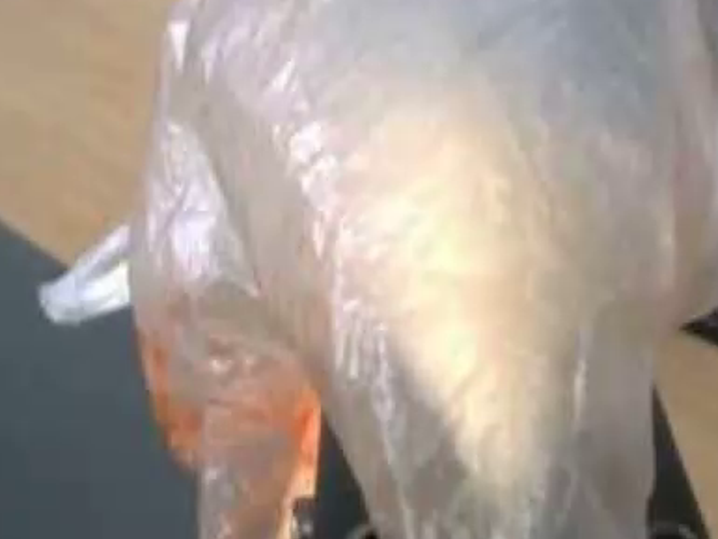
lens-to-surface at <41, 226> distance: 44.6 centimetres
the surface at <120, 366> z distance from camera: 38.4 centimetres
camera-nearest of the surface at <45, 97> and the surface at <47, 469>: the surface at <47, 469>
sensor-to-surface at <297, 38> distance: 11.6 centimetres
